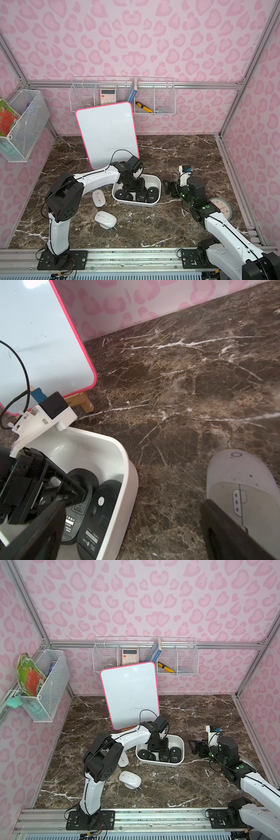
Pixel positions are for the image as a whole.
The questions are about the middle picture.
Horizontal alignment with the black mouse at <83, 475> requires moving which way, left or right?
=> Going by the photo, left.
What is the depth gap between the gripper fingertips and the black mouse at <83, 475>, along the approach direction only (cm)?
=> I'd say 11.8 centimetres.
